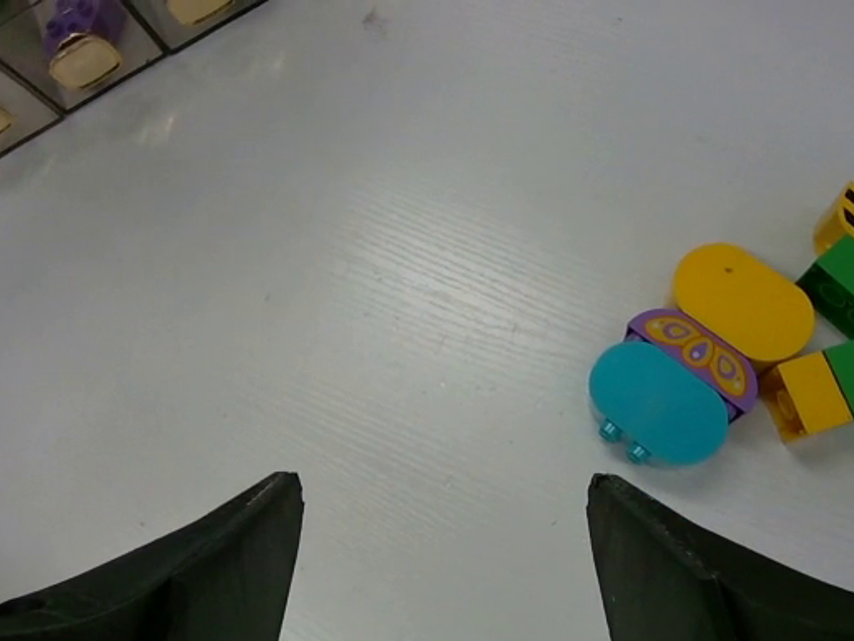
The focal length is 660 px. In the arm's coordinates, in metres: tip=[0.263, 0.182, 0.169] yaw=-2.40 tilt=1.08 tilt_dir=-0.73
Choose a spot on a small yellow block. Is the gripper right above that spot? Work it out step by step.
Small yellow block: pixel (813, 396)
Spot straight below the gripper: (512, 513)
Offset right in the picture ≈ 0.128 m
Offset up in the picture ≈ 0.045 m
Picture right, in the arm's axes = (cos(yaw), sin(yaw)) = (cos(-2.40), sin(-2.40)) = (-0.737, -0.675)
Picture up, in the arm's axes = (-sin(yaw), cos(yaw)) = (0.675, -0.737)
Move = offset right × picture right + offset up × picture up = 0.128 × (-0.737, -0.675) + 0.045 × (0.675, -0.737) = (-0.064, -0.120) m
Goal = tip + move = (0.263, 0.182) + (-0.064, -0.120) = (0.199, 0.062) m
Length of the move = √((-0.064)² + (-0.120)²) = 0.136 m
Lined up (within 0.02 m)? 0.136 ≥ 0.02, so no
